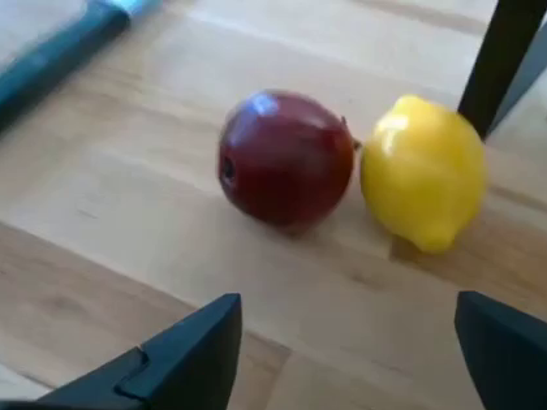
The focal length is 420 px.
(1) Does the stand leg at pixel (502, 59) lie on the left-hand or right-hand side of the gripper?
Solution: right
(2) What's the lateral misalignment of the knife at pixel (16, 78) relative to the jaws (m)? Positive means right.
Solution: -0.146
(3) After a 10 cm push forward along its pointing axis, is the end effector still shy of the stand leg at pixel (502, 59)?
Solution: no
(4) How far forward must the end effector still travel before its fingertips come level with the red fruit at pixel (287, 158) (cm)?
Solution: 4.0
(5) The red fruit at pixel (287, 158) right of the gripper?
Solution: no
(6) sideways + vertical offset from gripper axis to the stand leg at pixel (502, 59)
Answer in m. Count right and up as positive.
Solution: [0.055, 0.062]
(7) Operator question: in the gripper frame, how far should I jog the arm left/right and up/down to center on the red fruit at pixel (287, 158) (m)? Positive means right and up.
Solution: [-0.020, 0.031]
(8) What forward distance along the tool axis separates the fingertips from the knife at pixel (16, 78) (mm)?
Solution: 103
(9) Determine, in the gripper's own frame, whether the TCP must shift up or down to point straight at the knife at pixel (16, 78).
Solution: up
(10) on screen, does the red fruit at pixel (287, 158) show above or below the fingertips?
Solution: above
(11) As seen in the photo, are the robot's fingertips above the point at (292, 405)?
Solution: yes
